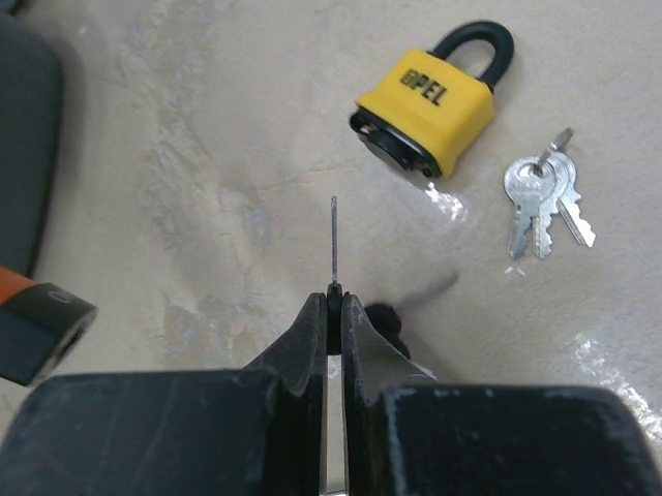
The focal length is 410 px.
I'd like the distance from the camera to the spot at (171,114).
10.1in

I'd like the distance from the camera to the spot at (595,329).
5.9in

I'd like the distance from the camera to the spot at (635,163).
5.9in

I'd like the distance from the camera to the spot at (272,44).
9.0in

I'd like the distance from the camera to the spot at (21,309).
3.9in

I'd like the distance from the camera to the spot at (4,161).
10.2in

